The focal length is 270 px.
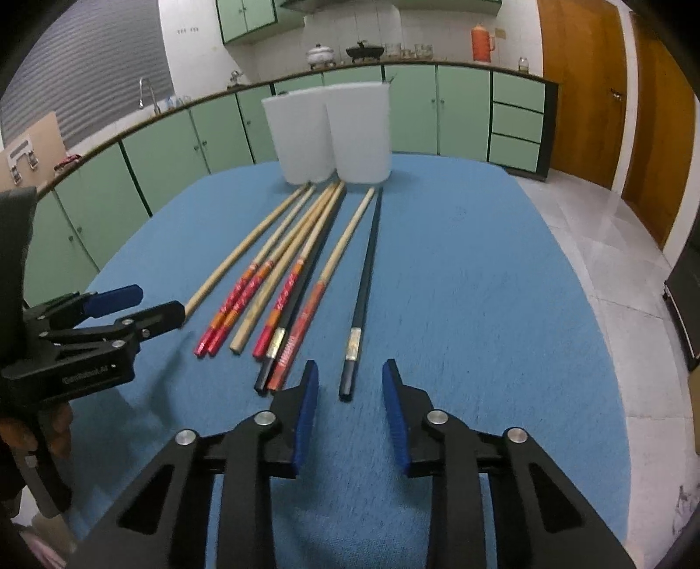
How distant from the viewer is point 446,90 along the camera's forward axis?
128.8 cm

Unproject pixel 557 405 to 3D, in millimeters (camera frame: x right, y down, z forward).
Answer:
(108, 56, 101)

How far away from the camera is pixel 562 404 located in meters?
0.101

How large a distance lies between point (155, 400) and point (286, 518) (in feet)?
0.363

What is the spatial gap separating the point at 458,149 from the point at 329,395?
197.4 centimetres

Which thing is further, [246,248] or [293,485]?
[246,248]

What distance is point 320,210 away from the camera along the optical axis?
0.256 metres

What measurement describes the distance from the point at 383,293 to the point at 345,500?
0.123 meters

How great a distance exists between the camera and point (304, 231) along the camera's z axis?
22.9 centimetres

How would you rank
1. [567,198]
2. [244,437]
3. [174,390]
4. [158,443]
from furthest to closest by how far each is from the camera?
1. [567,198]
2. [174,390]
3. [158,443]
4. [244,437]

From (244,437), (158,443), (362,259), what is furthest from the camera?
(362,259)

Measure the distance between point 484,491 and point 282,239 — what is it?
9.31 inches

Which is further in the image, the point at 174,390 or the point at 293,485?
the point at 174,390

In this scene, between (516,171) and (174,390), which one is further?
(516,171)

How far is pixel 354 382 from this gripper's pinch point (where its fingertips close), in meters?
0.006

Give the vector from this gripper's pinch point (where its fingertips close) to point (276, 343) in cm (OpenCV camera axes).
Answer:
(-4.3, -1.0, 2.0)

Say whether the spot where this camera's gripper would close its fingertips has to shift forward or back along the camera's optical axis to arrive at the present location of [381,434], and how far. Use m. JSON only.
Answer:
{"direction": "back", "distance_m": 0.018}

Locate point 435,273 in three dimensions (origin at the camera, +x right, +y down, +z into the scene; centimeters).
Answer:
(5.9, -1.7, 18.0)

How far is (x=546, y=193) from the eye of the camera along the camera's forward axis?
132.2 centimetres

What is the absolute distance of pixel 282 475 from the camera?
0.201 feet

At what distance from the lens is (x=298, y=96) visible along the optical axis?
0.226m

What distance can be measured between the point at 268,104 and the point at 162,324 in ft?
0.848

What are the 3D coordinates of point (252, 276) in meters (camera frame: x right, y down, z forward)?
(-0.077, -0.017, 0.203)

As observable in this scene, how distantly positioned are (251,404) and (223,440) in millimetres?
65

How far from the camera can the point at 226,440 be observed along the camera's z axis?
0.203 ft

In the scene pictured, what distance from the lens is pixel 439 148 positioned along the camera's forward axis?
1627 mm

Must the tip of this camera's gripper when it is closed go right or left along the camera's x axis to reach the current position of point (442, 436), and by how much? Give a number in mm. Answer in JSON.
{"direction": "right", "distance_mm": 26}
